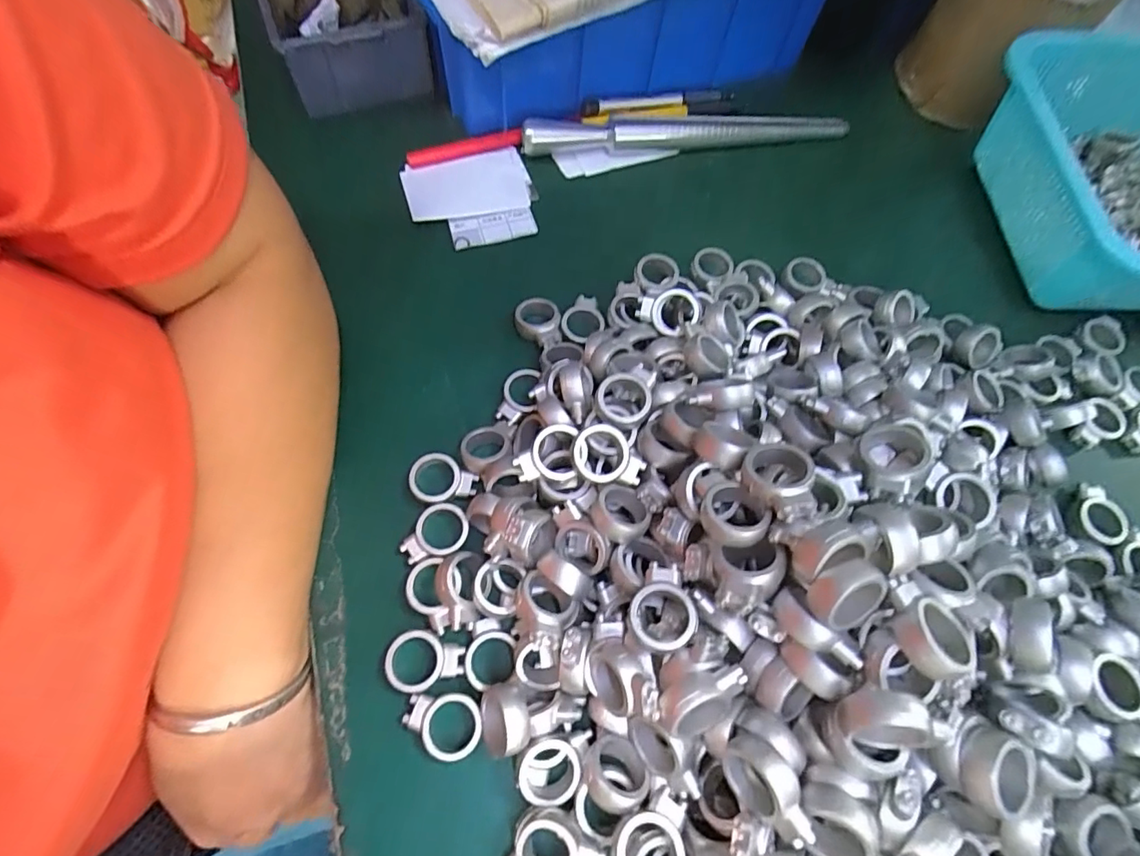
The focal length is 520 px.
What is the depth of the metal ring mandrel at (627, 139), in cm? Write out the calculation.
Endpoints: (407, 155), (848, 125)
Physical span ≈ 31.0 cm
Span in pixels = √((848 - 407)² + (155 - 125)²) = 442 px
Depth = focal length × physical span / span in pixels = 520 × 31.0 / 442 = 36.5 cm
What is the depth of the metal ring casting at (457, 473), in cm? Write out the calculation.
Endpoints: (407, 478), (478, 478)
Physical span ≈ 3.6 cm
Span in pixels = 478 - 407 = 71 px
Depth = focal length × physical span / span in pixels = 520 × 3.6 / 71 = 26.4 cm
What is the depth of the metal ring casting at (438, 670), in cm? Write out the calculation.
Endpoints: (383, 667), (462, 667)
Physical span ≈ 3.6 cm
Span in pixels = 462 - 383 = 79 px
Depth = focal length × physical span / span in pixels = 520 × 3.6 / 79 = 23.7 cm
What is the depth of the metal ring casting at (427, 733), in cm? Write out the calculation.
Endpoints: (402, 722), (481, 722)
Physical span ≈ 3.5 cm
Span in pixels = 481 - 402 = 79 px
Depth = focal length × physical span / span in pixels = 520 × 3.5 / 79 = 23.0 cm
